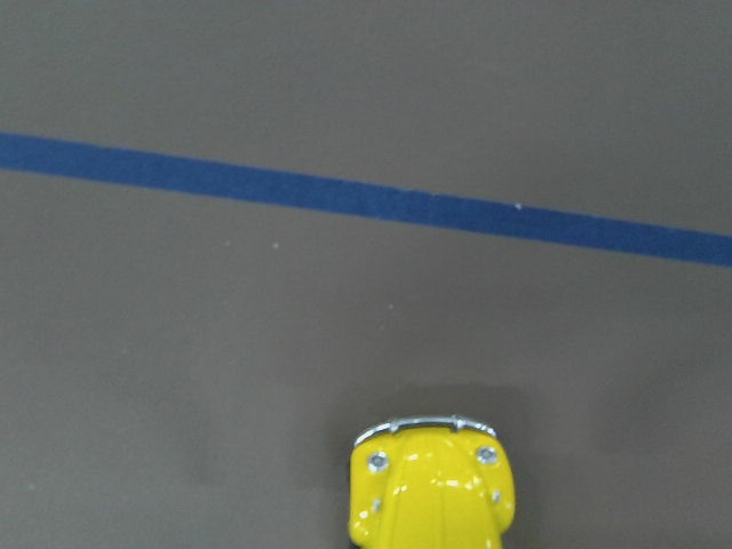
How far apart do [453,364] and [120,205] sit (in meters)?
0.113

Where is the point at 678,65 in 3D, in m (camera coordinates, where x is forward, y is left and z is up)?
(0.171, -0.101, 0.068)

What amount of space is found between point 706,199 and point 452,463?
0.402ft

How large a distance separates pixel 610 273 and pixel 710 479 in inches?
3.32

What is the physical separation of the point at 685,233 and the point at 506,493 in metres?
0.105

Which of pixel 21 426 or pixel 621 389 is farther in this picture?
pixel 621 389

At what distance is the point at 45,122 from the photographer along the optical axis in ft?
0.497

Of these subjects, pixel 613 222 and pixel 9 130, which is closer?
pixel 9 130

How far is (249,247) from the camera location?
162mm

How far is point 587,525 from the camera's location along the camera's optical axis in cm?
18.3

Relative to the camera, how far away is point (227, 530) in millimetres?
169

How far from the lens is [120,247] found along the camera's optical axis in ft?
0.516

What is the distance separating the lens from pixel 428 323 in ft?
0.558

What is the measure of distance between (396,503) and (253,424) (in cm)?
5.4

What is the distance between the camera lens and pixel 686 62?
17.1 centimetres

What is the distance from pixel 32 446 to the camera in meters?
0.160

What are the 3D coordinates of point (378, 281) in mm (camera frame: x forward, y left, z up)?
(167, -4, -2)

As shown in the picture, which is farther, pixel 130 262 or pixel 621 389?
pixel 621 389

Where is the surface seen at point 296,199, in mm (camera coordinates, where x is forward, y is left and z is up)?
(162, 21, 24)

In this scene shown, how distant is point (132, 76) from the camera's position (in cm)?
15.3

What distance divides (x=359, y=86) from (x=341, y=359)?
8.4cm
